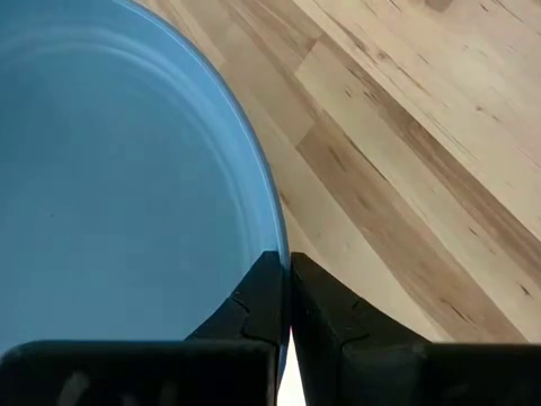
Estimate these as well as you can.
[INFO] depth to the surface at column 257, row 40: 361 mm.
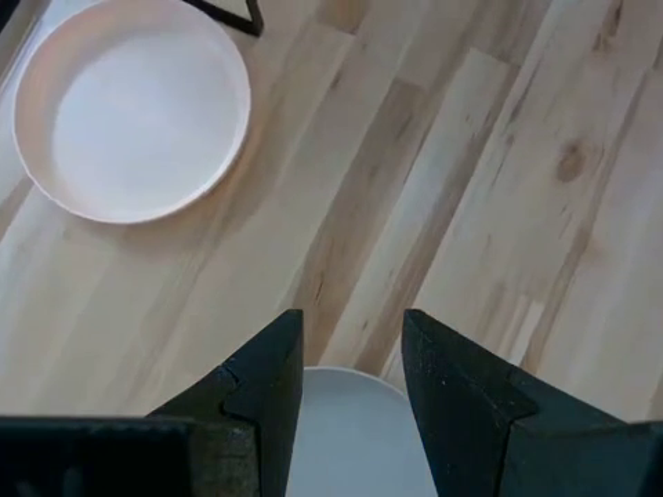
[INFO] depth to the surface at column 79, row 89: 361 mm.
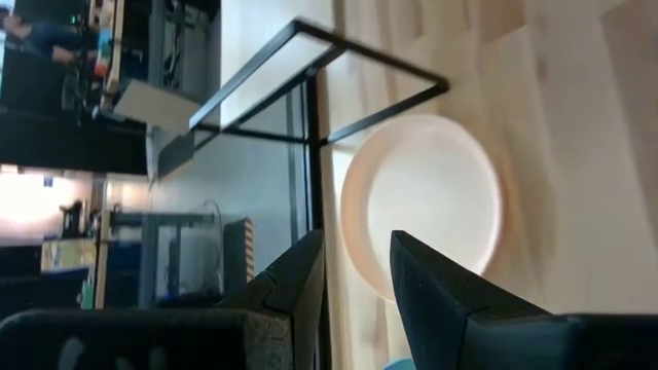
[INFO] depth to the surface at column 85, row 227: 2702 mm.
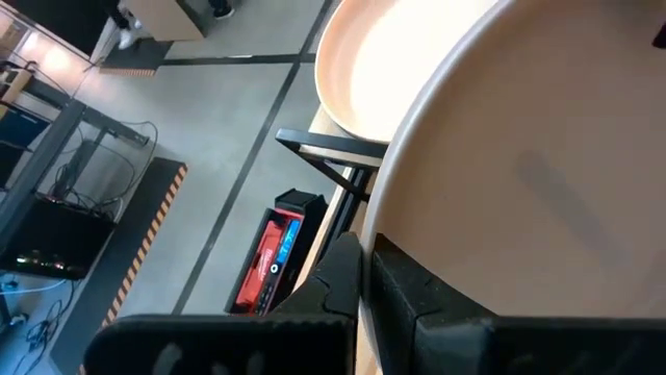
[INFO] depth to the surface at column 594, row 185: 131 mm.
